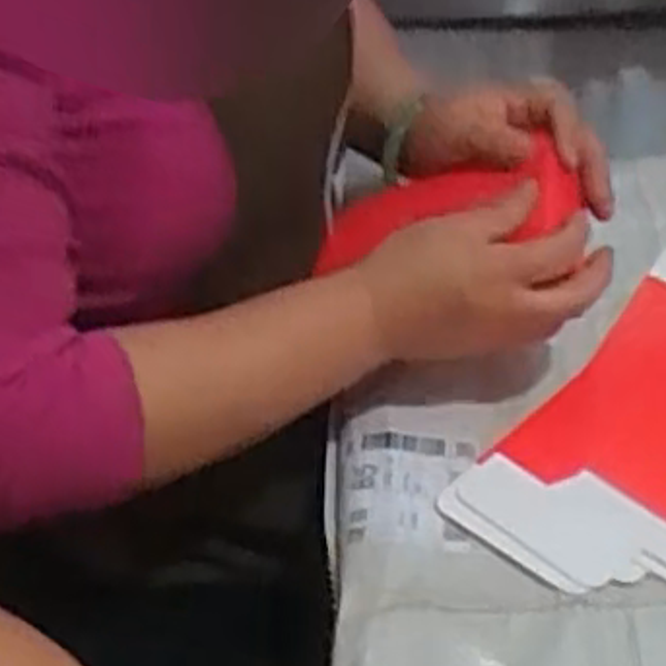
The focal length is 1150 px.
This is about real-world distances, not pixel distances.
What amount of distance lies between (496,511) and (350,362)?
0.348 ft

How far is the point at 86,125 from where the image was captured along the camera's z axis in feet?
1.622

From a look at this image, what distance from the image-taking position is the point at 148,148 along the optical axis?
0.514 meters

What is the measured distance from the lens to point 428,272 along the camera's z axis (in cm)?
58.8

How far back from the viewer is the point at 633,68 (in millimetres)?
1242

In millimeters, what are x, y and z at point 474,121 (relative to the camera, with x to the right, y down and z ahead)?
(80, -117, 649)

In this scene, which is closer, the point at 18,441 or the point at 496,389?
the point at 18,441

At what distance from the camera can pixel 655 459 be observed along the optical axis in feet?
2.114

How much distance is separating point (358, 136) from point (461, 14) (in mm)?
400

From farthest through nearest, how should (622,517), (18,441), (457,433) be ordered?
1. (457,433)
2. (622,517)
3. (18,441)

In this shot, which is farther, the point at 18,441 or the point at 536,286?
the point at 536,286

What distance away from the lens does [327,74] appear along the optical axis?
60.6 cm

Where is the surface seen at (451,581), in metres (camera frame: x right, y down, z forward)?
(0.058, 0.121, 0.551)

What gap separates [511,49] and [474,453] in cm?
69.4

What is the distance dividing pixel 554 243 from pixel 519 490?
0.419 feet

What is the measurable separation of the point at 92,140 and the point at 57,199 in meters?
0.029

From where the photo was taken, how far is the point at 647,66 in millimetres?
1231

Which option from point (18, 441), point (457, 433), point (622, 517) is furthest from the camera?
point (457, 433)

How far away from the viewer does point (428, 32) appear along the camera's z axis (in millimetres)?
1175

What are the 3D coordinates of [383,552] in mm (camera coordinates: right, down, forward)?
(25, 109, 565)

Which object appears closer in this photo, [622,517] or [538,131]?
[622,517]

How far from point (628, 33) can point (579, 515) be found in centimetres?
77.2

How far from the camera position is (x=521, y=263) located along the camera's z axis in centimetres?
58.3
